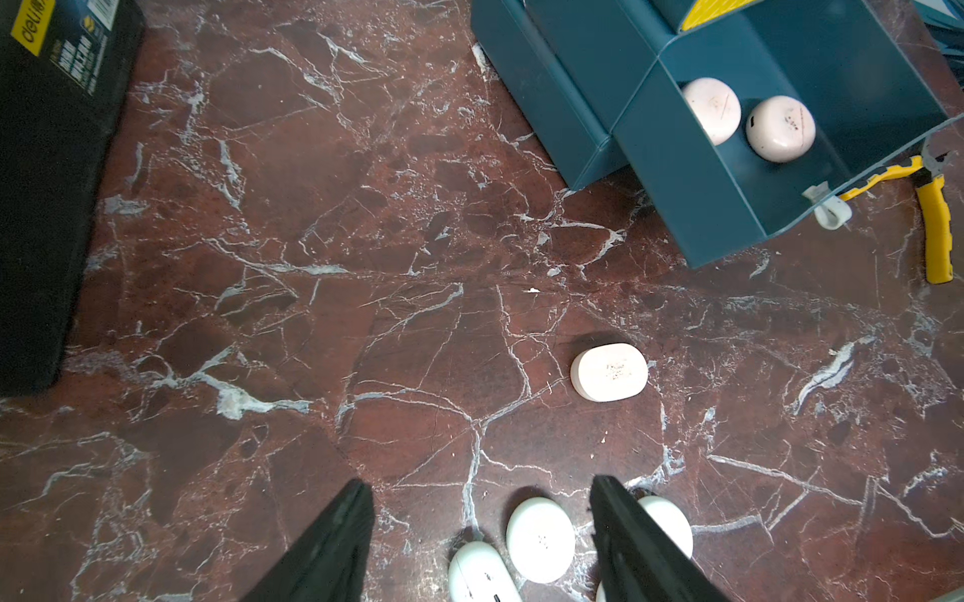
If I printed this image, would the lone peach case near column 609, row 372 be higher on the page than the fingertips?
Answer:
yes
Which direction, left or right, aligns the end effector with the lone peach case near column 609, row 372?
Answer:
right
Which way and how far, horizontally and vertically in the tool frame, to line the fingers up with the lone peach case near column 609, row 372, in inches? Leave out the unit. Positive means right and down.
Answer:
(4.0, 3.1)
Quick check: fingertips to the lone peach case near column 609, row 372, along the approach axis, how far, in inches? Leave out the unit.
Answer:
5.9
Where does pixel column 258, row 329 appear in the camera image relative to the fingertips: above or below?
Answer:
above
